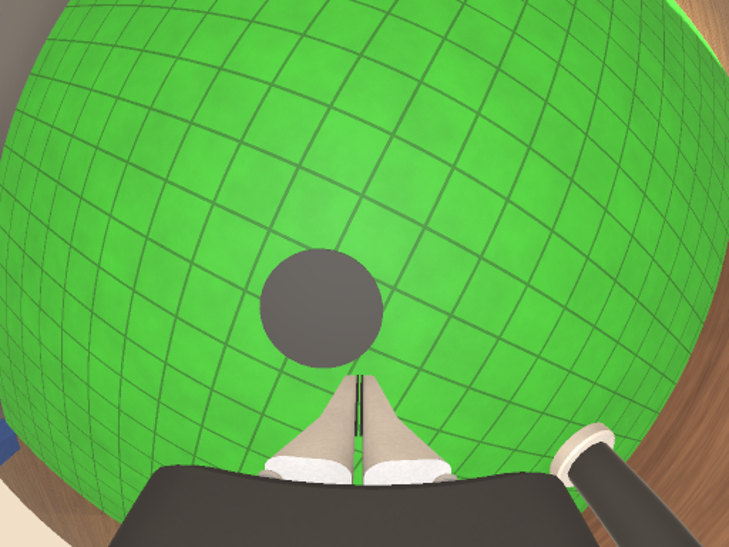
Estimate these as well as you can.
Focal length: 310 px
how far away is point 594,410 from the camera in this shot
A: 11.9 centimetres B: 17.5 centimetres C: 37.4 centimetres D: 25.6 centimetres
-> D: 25.6 centimetres
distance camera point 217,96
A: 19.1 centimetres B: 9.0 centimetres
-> A: 19.1 centimetres
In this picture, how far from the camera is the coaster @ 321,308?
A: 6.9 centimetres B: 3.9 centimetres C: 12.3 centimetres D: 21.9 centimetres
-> D: 21.9 centimetres
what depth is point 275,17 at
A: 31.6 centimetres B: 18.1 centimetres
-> B: 18.1 centimetres
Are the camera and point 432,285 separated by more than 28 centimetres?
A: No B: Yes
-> A: No
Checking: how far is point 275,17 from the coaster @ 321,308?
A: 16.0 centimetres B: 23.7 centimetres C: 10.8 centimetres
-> B: 23.7 centimetres
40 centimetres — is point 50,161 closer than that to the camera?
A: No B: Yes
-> B: Yes
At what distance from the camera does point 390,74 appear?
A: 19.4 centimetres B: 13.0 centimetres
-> A: 19.4 centimetres
